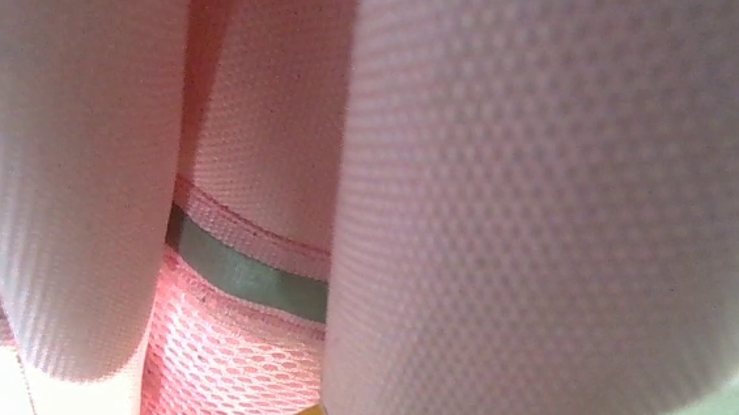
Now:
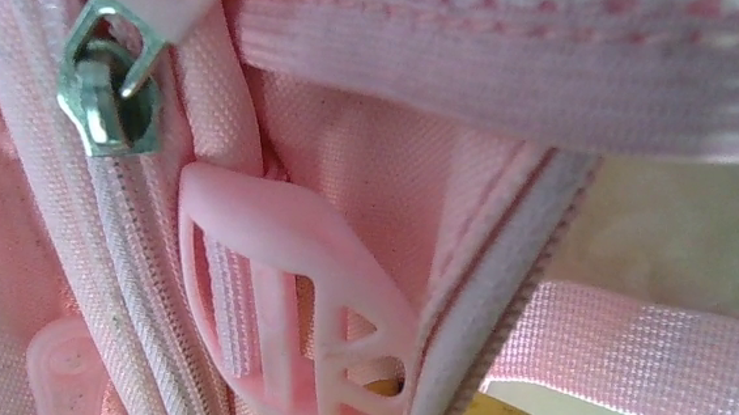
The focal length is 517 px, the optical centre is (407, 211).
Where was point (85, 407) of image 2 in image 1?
out of view
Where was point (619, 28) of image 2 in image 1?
out of view
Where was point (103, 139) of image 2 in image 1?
out of view
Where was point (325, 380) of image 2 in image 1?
moved
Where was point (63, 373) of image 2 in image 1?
out of view
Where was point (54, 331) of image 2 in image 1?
out of view
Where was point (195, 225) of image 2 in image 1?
out of view
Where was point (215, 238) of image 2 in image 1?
out of view
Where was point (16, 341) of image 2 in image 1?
out of view
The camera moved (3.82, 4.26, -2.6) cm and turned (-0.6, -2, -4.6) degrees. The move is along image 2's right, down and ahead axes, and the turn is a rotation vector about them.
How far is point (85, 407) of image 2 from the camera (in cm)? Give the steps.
Same point in image 1: out of view, so can't triangulate
Depth ≈ 11.6 cm
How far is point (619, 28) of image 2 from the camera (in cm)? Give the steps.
Same point in image 1: out of view, so can't triangulate
Depth ≈ 5.4 cm
